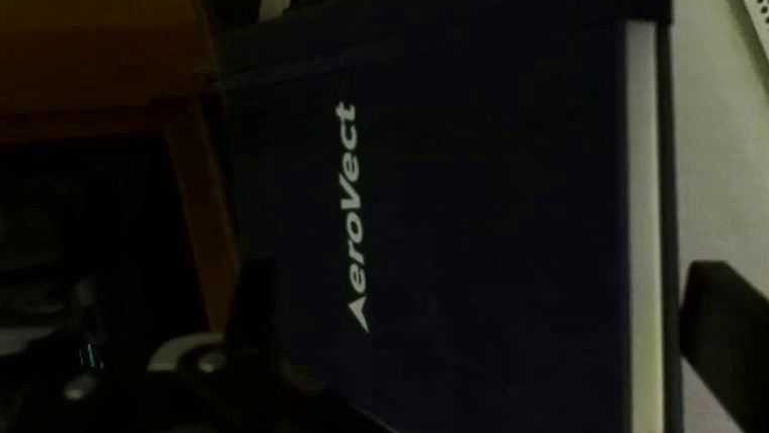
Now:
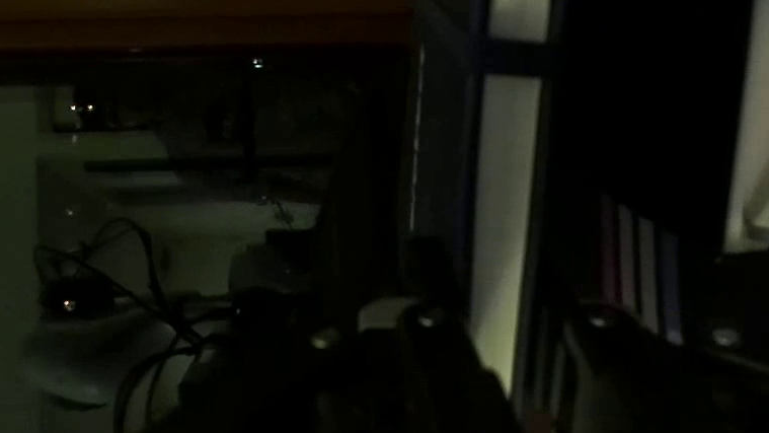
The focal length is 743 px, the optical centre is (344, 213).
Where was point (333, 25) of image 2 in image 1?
[78, 122]
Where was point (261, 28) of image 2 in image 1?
[1, 130]
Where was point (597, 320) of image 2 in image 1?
on the gripper
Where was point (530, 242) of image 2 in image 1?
moved
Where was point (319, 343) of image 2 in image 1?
on the gripper
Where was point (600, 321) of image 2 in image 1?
on the gripper
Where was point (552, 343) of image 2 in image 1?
on the gripper
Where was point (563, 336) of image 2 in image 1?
on the gripper
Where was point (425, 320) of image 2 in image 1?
on the gripper
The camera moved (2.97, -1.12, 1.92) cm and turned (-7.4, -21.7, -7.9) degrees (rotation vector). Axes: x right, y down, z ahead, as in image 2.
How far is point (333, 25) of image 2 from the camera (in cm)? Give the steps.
Match in image 1: (78, 122)
Lens distortion: small
Corrected for the turn = (78, 122) rotated by (7.4, 21.7, 7.9) degrees = (388, 14)
Parallax in x = 388 − 333 = 55 px
Pixels from centre = 388 − 344 = 44 px
Depth = (focal length × move right − pixels from centre × move ahead) / parallax = (743 × 2.97 − 44 × 1.92) / 55 = (2206.71 − 84.48) / 55 = 2122.23 / 55 = 38.6 cm
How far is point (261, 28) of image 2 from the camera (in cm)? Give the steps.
Match in image 1: (1, 130)
Lens distortion: small
Corrected for the turn = (1, 130) rotated by (7.4, 21.7, 7.9) degrees = (319, 17)
Parallax in x = 319 − 261 = 58 px
Pixels from centre = 319 − 344 = -25 px
Depth = (focal length × move right − pixels from centre × move ahead) / parallax = (743 × 2.97 − (-25) × 1.92) / 58 = (2206.71 − (-48)) / 58 = 2254.71 / 58 = 38.9 cm
